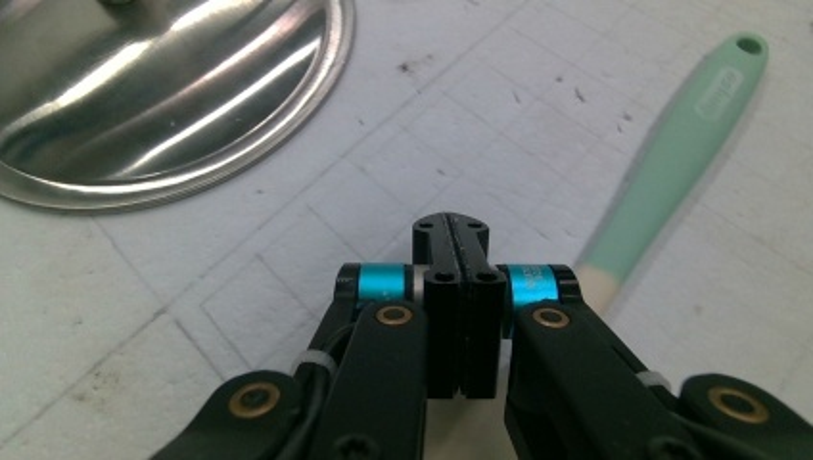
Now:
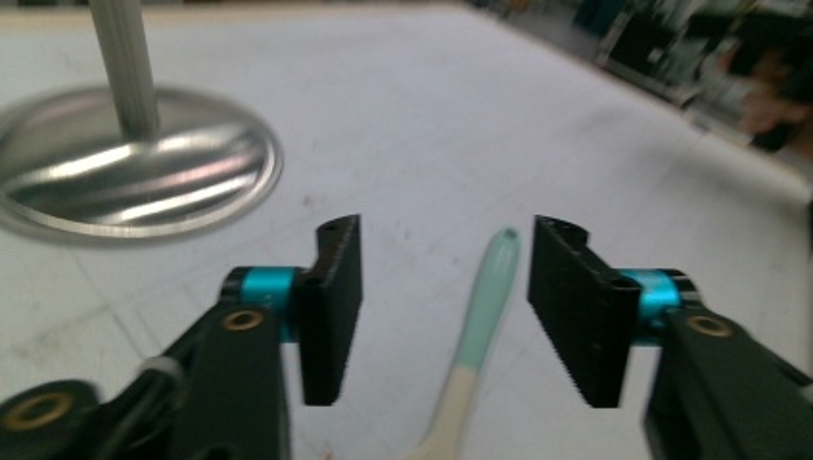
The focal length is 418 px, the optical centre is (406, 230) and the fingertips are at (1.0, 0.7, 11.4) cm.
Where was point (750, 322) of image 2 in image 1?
out of view
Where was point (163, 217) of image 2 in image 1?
[205, 149]
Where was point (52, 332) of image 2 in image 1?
[107, 360]
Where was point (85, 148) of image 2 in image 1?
[71, 65]
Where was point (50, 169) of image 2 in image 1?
[35, 111]
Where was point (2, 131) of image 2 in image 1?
out of view
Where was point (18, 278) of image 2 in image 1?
[48, 281]
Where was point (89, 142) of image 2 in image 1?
[73, 53]
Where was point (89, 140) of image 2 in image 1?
[72, 50]
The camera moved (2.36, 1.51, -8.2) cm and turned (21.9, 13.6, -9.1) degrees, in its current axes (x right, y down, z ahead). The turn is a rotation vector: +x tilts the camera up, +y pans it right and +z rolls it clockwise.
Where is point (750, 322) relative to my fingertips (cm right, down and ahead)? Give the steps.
Same point in image 1: out of view, so can't triangulate
Depth by eye ~ 25.7 cm
Right of the camera ~ 21.4 cm
Down from the camera ~ 5.8 cm
From the fingertips = (right, down, depth) - fingertips = (21.4, 5.8, 25.7) - (1.0, 0.7, 11.4) = (20.4, 5.1, 14.3) cm
Between the fingers? no
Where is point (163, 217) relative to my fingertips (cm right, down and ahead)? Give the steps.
Same point in image 1: (205, 149)
Lens distortion: small
Without the rotation = (205, 149) rotated by (-21.9, -13.6, 9.1) degrees = (74, 267)
Shift in x = 74 - 163 = -89 px
Pixels from centre = 74 - 406 = -332 px
Depth = (focal length * move right - pixels from centre * move ahead) / shift = (418 * 2.36 - (-332) * (-8.2)) / (-89) = (986.48 - 2722.4) / (-89) = -1735.92 / (-89) = 19.5 cm
Right of the camera = (x - centre x) * depth / focal length = (163 - 406) * 19.5 / 418 = -11.3 cm
Down from the camera = (y - centre y) * depth / focal length = (217 - 230) * 19.5 / 418 = -0.6 cm
From the fingertips = (right, down, depth) - fingertips = (-11.3, -0.6, 19.5) - (1.0, 0.7, 11.4) = (-12.3, -1.3, 8.1) cm
Between the fingers? no
